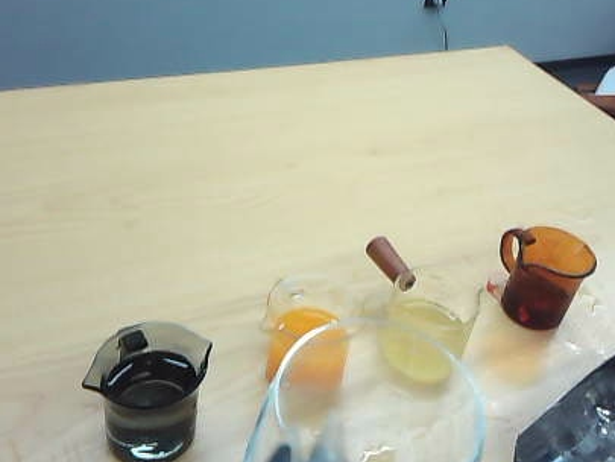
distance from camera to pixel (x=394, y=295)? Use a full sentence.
Pixel (x=394, y=295) has a depth from the camera of 19.4 inches.
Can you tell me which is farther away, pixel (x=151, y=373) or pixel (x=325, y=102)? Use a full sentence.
Of the two, pixel (x=151, y=373) and pixel (x=325, y=102), the farther is pixel (x=325, y=102).
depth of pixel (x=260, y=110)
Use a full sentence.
The picture puts pixel (x=260, y=110) at a depth of 28.8 inches.
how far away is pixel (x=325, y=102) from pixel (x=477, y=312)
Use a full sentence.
The actual distance between pixel (x=477, y=312) and pixel (x=325, y=102) is close to 13.6 inches.
